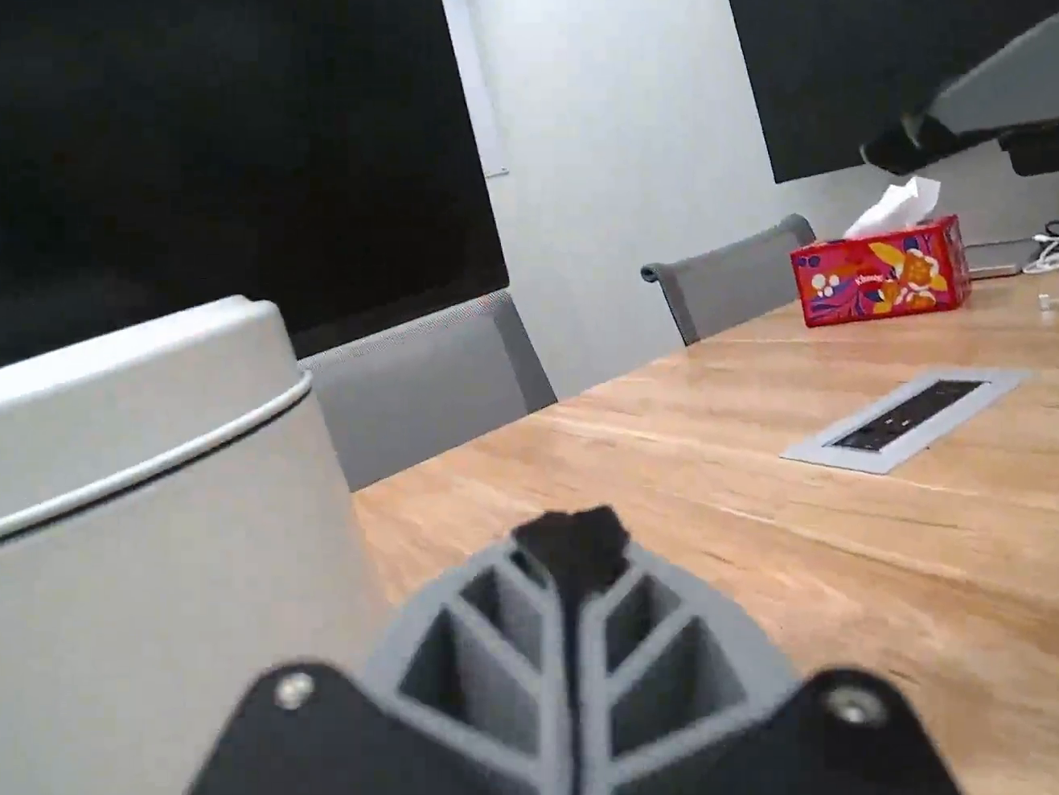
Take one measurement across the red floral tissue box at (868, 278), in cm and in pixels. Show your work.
Real size ≈ 24.2 cm
Edge pixels: (798, 294), (965, 258)
Size in the image = √((965 - 798)² + (294 - 258)²) = 171 px
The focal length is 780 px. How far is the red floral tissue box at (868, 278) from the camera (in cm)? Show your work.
Distance from the camera = focal length · real size / size in the image = 780 · 24.2 / 171 = 110.4 cm
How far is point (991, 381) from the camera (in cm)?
75.0
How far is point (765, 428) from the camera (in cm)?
80.1
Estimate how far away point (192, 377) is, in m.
0.190
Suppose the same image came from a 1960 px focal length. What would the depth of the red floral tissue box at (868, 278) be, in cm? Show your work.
Distance from the camera = focal length · real size / size in the image = 1960 · 24.2 / 171 = 277.4 cm
